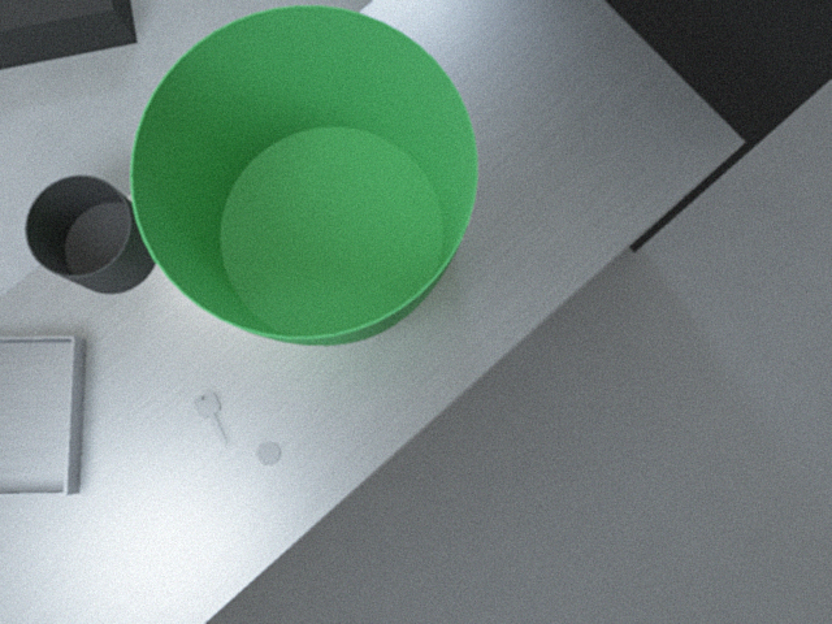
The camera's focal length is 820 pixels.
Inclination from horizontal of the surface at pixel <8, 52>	90 deg
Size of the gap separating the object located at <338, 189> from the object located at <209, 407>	0.072 m
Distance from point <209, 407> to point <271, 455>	0.067 m
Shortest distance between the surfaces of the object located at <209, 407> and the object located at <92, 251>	0.112 m
